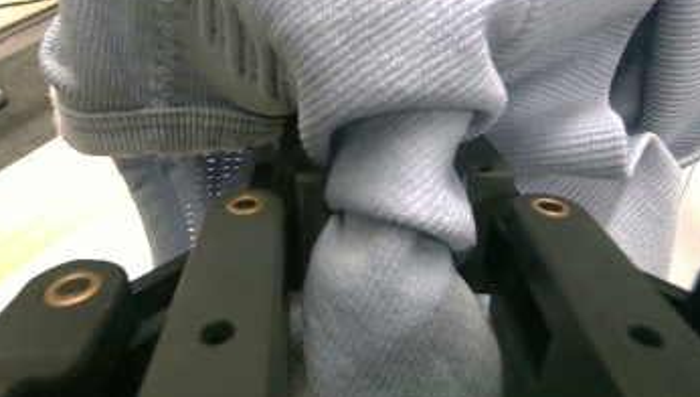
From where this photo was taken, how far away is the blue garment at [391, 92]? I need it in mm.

Maybe 69 millimetres.

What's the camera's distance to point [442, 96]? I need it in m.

Estimated at 0.070 metres.

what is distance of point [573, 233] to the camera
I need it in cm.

It's about 7.3 centimetres away.

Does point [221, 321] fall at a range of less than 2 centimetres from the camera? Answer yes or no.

No.

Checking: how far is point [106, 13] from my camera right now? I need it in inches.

Depth: 3.4 inches.

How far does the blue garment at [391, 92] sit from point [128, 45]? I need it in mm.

Around 57 millimetres.

